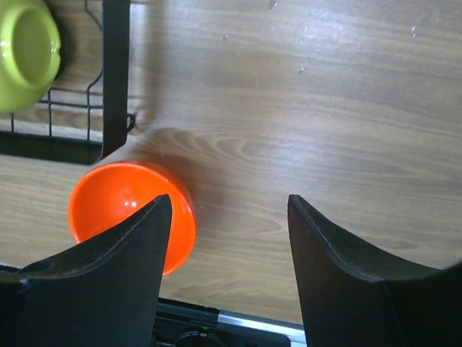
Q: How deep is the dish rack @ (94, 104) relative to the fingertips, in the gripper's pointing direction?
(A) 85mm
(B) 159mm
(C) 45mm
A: (B)
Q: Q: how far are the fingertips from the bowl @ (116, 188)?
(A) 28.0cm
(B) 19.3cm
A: (B)
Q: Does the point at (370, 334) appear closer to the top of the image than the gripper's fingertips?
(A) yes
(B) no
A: (B)
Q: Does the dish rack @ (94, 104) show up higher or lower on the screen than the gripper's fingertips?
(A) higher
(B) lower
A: (A)
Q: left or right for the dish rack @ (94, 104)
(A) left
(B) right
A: (A)
